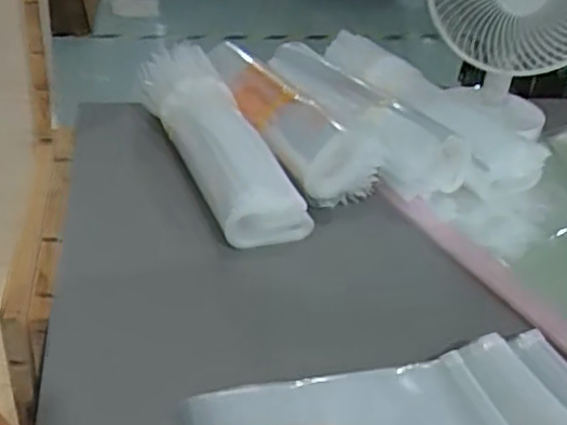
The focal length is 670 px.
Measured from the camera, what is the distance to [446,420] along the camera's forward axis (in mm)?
432

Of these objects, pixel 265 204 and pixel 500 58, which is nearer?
pixel 265 204

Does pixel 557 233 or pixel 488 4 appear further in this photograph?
pixel 488 4

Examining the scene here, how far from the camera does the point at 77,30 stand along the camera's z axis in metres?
2.631

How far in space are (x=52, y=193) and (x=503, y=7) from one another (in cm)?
50.0

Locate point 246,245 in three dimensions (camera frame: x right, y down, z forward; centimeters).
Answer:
(-3.2, 2.9, 58.5)

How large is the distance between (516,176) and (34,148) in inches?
19.28

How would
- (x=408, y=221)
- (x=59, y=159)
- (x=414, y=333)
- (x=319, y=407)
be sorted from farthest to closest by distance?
1. (x=59, y=159)
2. (x=408, y=221)
3. (x=414, y=333)
4. (x=319, y=407)

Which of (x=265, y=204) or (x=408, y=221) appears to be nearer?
(x=265, y=204)

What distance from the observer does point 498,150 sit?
67.0cm

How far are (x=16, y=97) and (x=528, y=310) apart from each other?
50.9 centimetres

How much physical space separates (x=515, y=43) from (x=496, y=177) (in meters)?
0.194

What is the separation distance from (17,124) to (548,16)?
1.858 ft

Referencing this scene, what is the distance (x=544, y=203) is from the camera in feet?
2.197

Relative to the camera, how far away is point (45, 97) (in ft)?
2.151

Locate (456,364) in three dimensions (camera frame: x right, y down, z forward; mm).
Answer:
(117, 103, 462)

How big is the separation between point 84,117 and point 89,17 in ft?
6.405

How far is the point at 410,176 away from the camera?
0.636m

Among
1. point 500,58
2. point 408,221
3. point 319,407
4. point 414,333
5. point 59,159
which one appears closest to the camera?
point 319,407

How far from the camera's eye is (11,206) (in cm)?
76.5

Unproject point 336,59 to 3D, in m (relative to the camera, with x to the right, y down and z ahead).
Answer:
(0.064, -0.185, 0.821)

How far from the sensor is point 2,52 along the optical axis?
61.0 centimetres

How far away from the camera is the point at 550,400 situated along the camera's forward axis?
0.428 metres
